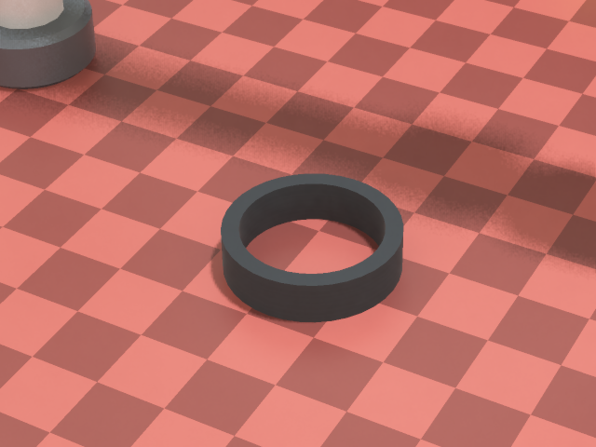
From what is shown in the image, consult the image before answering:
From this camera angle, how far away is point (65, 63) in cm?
96.9

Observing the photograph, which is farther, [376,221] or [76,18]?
[76,18]

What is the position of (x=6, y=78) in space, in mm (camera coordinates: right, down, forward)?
(-177, -88, 965)

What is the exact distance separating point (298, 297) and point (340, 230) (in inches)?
3.13

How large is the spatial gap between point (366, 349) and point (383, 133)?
0.188 meters

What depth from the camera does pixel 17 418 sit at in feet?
2.450

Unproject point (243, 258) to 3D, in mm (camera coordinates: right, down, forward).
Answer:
(-28, 18, 801)

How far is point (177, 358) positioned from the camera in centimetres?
77.8

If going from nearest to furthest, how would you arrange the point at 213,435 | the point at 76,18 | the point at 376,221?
the point at 213,435 → the point at 376,221 → the point at 76,18

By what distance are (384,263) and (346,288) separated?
0.024 metres

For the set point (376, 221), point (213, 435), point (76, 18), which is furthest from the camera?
point (76, 18)

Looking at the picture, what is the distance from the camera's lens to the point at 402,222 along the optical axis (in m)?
0.822

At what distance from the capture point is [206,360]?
2.547 ft

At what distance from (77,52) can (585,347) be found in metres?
0.376

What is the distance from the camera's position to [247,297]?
0.806 metres

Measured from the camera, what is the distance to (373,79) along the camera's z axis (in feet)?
3.201

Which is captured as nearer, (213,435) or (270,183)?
(213,435)

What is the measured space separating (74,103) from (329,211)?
0.634ft

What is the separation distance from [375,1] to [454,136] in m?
0.164

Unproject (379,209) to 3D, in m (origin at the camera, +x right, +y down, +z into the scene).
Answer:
(0.043, -0.008, 0.832)

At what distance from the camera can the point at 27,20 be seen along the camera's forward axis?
3.146 ft

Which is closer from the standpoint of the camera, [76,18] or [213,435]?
[213,435]

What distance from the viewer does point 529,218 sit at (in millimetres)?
862
